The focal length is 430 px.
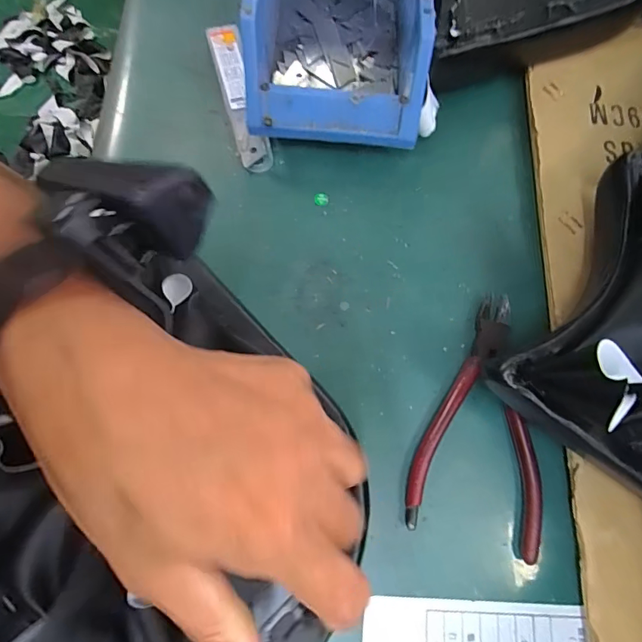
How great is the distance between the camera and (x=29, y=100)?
3.900 ft

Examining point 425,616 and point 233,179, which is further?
point 233,179

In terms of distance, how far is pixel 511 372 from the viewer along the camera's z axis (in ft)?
0.71

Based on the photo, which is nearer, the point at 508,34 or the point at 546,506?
the point at 546,506

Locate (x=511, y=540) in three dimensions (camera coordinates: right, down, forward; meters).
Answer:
(0.112, 0.128, 0.248)

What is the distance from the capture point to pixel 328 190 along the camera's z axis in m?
0.31

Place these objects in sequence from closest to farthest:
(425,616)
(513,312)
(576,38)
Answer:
(425,616) < (513,312) < (576,38)

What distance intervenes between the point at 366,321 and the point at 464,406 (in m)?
0.08

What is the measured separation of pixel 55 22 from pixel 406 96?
1382mm

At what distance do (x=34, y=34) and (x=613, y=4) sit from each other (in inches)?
55.46

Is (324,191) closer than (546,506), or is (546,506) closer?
(546,506)

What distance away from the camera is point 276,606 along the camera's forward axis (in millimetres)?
197

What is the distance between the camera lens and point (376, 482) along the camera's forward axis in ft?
0.85

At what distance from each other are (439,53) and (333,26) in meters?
0.10

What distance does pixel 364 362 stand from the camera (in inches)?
10.80

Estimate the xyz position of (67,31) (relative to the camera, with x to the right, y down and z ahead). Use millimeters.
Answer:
(-674, -776, 1156)

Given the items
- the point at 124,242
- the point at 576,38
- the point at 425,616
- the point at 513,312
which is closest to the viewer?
the point at 124,242

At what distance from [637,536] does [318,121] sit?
1.058ft

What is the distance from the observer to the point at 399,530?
250 millimetres

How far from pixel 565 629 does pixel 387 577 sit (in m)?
0.11

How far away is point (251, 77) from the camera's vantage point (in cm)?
27.2

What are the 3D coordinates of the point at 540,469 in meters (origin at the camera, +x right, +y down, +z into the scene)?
(0.135, 0.091, 0.257)

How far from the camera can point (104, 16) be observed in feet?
3.94
